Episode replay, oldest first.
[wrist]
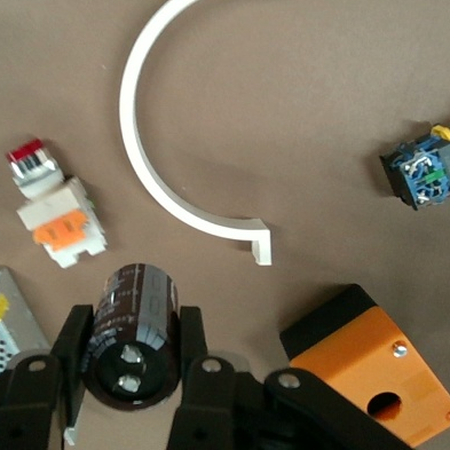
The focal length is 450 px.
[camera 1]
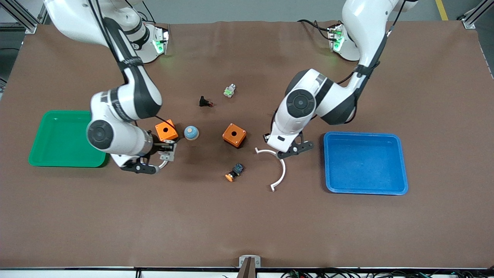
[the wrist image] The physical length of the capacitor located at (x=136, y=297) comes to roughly 0.051 m.
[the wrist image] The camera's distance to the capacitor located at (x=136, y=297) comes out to 0.151 m.
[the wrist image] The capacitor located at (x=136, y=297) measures 0.028 m across.
